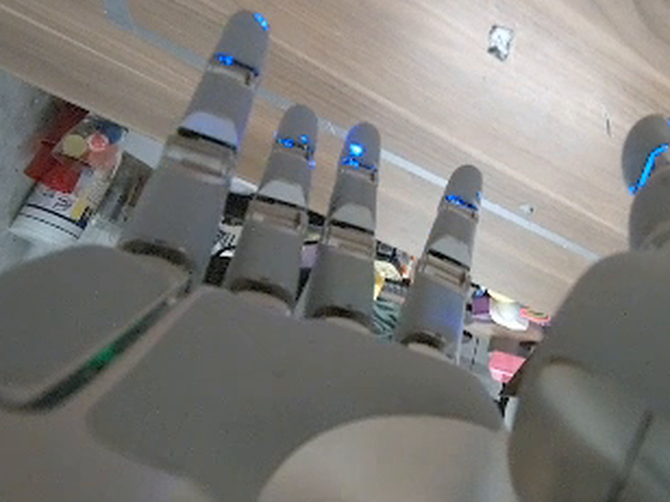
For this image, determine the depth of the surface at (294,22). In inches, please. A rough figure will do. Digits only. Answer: 15
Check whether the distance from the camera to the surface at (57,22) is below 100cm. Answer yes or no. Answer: Yes
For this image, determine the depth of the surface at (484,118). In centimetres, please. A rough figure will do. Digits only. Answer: 40
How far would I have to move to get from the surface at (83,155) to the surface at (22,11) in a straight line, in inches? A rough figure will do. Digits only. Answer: 24
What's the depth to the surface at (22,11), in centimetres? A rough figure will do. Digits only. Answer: 53
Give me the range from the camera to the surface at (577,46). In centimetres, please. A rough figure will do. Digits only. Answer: 29
